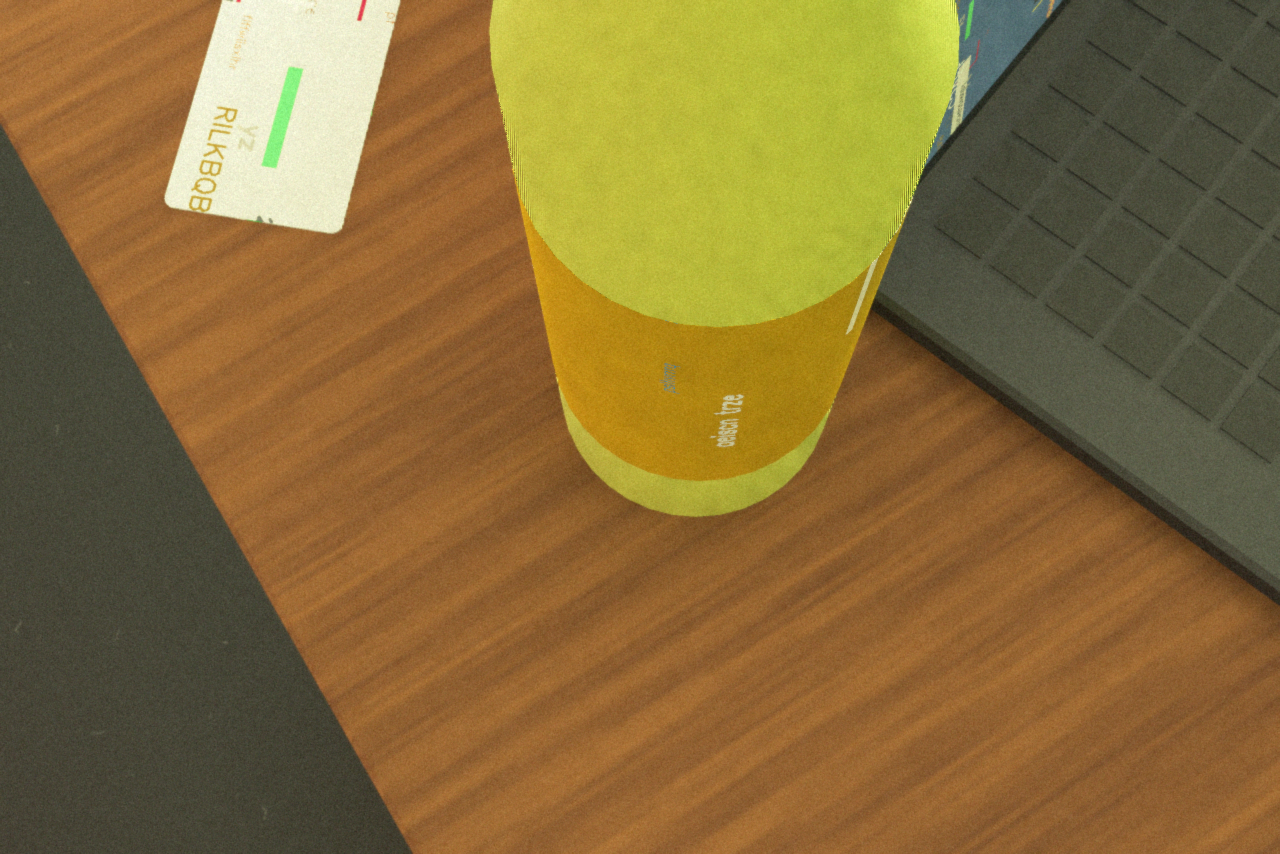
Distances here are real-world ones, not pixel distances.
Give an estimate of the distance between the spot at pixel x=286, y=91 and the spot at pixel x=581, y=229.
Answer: 23.5 cm
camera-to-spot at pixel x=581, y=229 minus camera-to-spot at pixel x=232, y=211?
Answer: -19.1 cm
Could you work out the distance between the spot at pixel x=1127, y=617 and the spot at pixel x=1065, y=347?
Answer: 7.5 cm
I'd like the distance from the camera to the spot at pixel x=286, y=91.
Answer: 44.2 cm
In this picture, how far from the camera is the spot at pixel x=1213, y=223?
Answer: 41.3 cm
